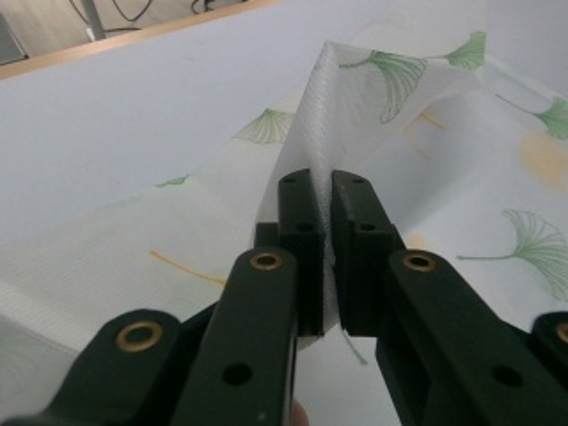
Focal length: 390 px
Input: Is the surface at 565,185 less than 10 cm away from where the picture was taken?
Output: No.
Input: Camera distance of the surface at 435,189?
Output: 22.4 cm.
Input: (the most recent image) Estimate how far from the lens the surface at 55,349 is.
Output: 17.0 cm.
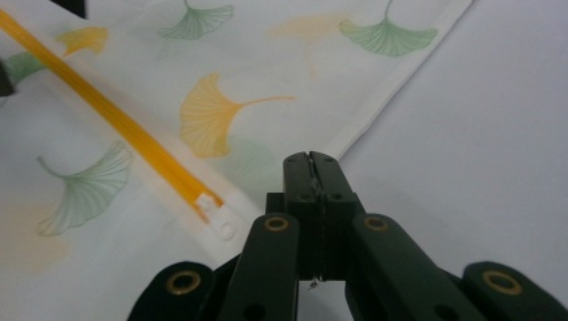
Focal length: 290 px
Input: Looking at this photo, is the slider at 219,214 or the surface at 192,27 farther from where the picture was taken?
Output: The surface at 192,27.
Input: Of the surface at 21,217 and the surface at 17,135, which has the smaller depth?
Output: The surface at 21,217.
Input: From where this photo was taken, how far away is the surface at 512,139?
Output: 13.1 cm.
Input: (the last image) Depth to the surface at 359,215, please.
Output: 7.0 cm.
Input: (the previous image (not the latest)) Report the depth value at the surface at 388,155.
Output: 24.4 cm.
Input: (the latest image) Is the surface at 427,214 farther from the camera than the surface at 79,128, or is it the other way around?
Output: The surface at 79,128.
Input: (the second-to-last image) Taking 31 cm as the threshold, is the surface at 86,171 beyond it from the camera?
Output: No.
